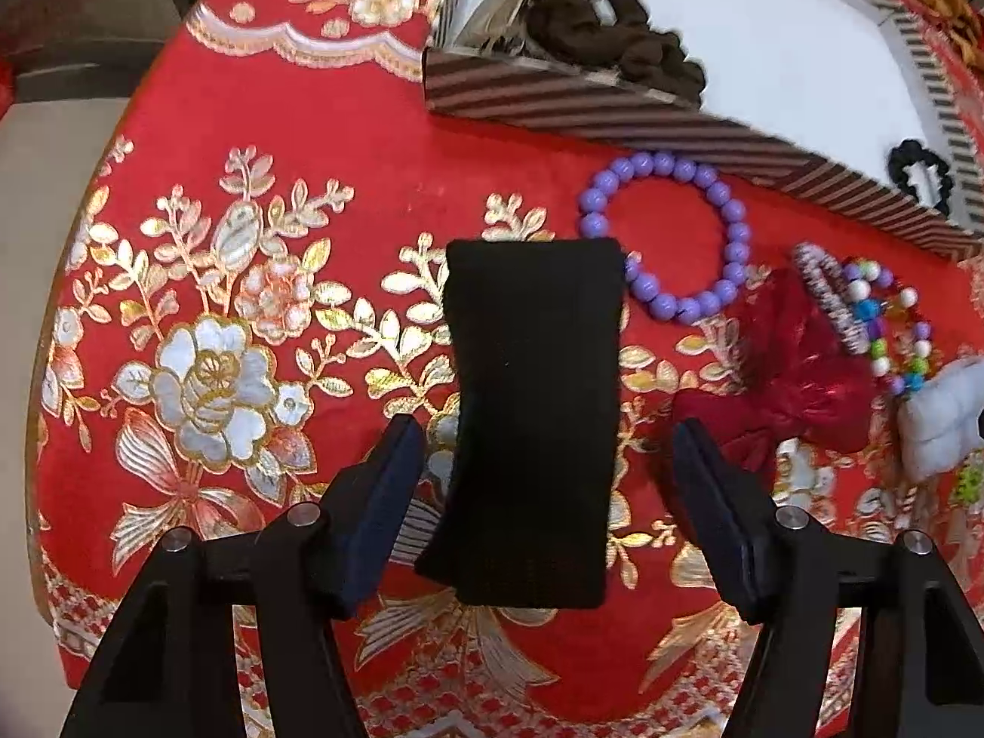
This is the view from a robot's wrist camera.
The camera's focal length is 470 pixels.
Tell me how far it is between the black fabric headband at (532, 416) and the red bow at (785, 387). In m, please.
0.092 m
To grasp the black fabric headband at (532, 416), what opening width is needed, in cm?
4.2 cm
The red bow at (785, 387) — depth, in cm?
14.6 cm
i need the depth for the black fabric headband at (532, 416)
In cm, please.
11.6 cm
